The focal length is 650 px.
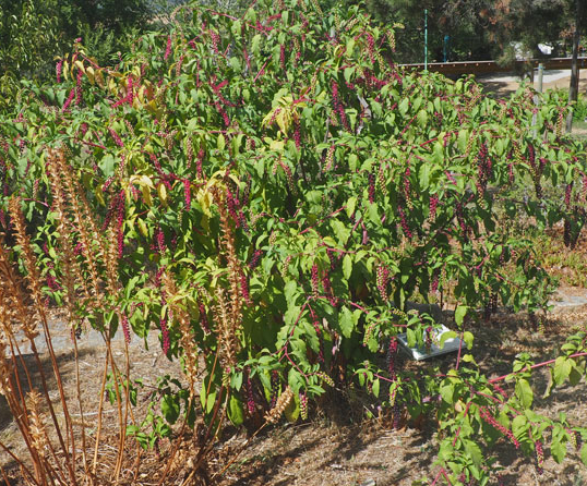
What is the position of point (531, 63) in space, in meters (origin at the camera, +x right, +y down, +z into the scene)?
(4.45, -3.35, 11.98)

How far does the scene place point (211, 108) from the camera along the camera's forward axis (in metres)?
3.24

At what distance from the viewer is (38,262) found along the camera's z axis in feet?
10.4

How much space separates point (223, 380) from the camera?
109 inches

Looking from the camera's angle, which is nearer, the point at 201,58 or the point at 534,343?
the point at 201,58

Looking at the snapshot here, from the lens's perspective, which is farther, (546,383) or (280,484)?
(546,383)

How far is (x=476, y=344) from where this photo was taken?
455 centimetres

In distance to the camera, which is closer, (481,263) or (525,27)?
(481,263)

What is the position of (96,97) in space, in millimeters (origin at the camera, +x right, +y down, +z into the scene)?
(-1189, -880, 3932)

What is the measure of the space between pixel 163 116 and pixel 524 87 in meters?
1.87

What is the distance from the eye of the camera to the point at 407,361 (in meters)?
4.46

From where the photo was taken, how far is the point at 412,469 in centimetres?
327

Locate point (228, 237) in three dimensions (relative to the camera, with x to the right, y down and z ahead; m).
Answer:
(-0.25, -0.02, 2.47)

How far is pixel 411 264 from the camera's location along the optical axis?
338 centimetres

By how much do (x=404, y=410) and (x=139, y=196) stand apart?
6.26ft

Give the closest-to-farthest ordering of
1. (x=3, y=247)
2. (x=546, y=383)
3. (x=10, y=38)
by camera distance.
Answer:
(x=3, y=247) < (x=546, y=383) < (x=10, y=38)

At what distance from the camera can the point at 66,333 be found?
18.8ft

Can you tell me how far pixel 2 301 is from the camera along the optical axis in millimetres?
2095

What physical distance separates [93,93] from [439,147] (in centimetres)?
212

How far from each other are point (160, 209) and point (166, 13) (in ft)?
45.6

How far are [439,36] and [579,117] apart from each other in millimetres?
6073

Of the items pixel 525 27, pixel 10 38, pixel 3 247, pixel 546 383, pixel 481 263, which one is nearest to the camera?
pixel 3 247

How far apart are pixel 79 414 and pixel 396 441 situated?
202 centimetres
